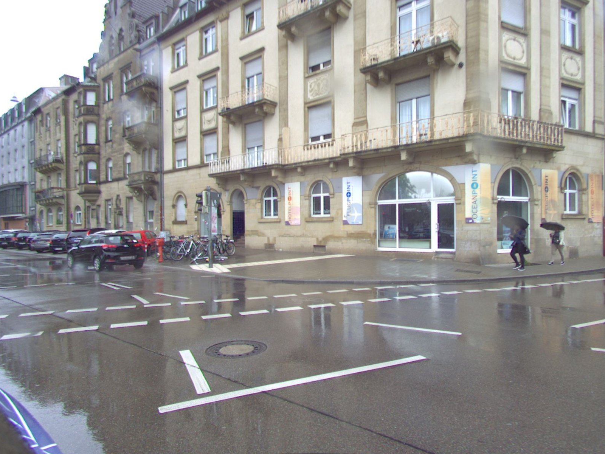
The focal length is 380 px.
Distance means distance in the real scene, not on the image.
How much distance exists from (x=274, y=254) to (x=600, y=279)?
629 inches

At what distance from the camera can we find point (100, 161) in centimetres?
3621

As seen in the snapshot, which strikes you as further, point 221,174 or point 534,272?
point 221,174

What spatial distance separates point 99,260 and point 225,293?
1032cm

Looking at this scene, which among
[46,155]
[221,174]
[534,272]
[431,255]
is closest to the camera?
[534,272]

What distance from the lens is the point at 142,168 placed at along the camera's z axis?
31.1 meters

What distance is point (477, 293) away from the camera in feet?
46.0

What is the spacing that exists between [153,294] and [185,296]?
1218cm

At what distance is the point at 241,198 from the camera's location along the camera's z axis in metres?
24.6

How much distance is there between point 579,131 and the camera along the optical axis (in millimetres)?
16566

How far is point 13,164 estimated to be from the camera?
5562cm

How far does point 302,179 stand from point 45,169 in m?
36.8

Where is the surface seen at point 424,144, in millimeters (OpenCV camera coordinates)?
(4746, -3124, 14507)

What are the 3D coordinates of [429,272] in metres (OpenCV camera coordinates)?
(5.25, 1.81, 15.43)

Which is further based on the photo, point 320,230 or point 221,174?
point 221,174

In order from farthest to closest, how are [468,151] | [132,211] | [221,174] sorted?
1. [132,211]
2. [221,174]
3. [468,151]

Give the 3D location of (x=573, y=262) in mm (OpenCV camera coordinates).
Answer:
(11101, 1411, 15012)

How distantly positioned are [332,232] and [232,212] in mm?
8086

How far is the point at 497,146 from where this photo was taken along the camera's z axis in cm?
1437

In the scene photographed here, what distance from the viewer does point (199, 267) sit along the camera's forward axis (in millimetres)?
15754

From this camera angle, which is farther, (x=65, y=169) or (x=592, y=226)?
(x=65, y=169)

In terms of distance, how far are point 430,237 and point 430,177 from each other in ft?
13.2

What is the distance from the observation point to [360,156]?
16.8 meters
